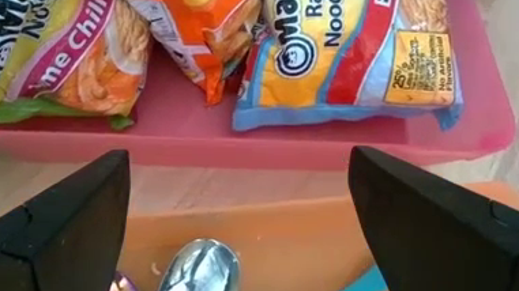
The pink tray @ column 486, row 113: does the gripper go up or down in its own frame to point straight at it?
down

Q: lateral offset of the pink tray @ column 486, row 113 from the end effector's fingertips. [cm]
13.3 cm right

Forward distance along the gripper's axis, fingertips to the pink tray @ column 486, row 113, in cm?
approximately 10.2 cm

